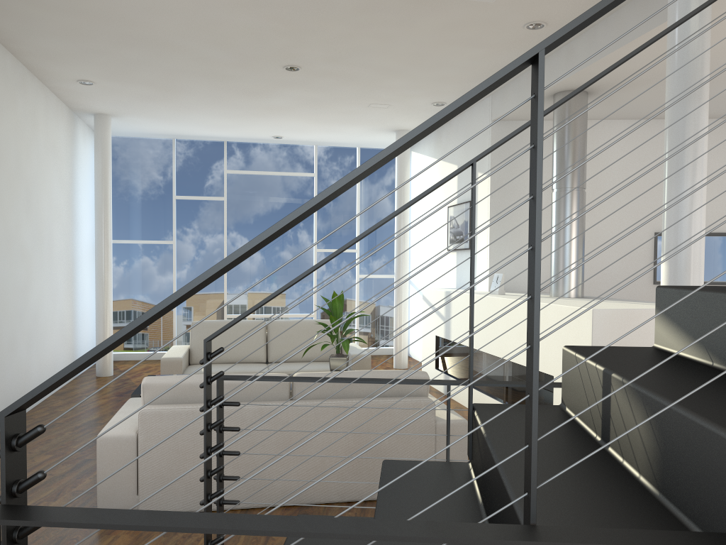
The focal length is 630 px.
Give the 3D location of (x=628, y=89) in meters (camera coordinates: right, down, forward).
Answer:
(1.72, -1.29, 4.07)

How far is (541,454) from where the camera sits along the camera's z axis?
1.27 meters

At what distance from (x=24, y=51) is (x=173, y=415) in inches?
113

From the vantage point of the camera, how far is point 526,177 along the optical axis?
16.4 ft

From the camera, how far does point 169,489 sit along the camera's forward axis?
2618mm

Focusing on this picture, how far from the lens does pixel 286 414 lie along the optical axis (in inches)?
106

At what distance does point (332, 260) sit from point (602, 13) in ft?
21.2

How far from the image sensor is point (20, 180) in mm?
4262

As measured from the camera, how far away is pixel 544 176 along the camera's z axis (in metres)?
4.97

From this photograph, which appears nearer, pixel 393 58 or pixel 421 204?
pixel 393 58

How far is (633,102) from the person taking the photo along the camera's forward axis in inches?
173

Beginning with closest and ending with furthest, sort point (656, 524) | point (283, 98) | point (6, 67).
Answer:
point (656, 524)
point (6, 67)
point (283, 98)

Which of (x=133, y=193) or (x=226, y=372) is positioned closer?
(x=226, y=372)

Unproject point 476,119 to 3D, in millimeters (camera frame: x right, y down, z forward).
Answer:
(956, -1422, 5280)

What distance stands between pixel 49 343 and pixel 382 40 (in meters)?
3.41

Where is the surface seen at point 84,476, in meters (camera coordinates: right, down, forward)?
(-1.37, 0.92, 3.09)

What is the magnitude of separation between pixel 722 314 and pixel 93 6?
3.34 meters

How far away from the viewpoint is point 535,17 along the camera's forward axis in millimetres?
3427

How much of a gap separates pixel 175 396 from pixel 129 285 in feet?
14.8

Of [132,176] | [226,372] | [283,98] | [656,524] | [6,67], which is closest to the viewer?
[656,524]

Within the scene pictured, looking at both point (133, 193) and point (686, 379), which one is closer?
point (686, 379)

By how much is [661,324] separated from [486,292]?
10.4ft

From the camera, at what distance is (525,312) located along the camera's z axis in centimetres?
373
